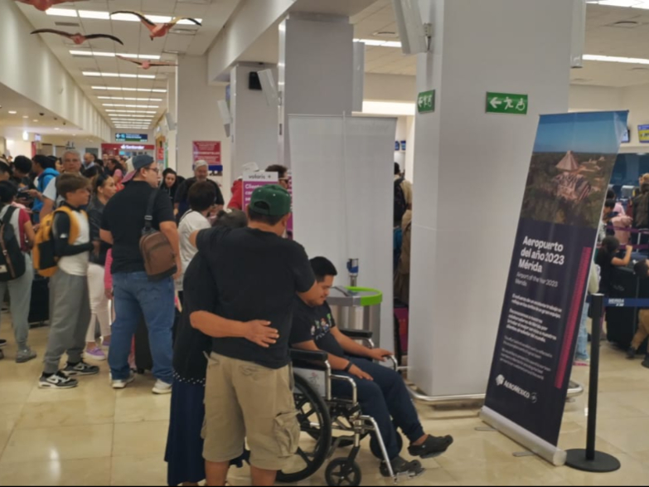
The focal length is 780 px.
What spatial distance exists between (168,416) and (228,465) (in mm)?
1502

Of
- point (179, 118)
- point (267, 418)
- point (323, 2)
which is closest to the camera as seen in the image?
point (267, 418)

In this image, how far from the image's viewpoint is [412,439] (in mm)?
3793

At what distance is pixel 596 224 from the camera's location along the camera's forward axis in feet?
12.3

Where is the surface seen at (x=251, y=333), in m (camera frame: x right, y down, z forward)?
(-0.29, 0.36, 3.12)

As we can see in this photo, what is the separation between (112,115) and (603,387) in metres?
37.5

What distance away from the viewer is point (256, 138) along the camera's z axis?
11.5 m

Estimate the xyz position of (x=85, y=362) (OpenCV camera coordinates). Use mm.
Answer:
(-1800, 898, 6066)

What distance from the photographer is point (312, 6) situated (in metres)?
7.45

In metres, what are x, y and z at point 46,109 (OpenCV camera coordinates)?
(-6.09, -2.95, 17.64)

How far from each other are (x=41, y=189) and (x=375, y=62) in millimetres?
8963

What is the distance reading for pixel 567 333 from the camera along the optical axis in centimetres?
384

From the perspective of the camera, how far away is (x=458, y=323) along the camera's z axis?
4.78 metres

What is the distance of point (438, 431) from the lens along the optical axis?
14.6 feet

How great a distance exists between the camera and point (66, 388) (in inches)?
212

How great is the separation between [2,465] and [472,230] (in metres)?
2.85

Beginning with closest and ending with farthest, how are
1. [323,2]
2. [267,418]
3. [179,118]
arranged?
[267,418] → [323,2] → [179,118]

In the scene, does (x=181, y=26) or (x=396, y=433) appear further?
(x=181, y=26)

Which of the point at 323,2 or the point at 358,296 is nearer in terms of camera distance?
the point at 358,296

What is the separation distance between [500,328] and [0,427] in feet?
9.49

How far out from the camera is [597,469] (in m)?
3.79

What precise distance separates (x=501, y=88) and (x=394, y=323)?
1.91m

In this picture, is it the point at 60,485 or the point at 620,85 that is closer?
the point at 60,485
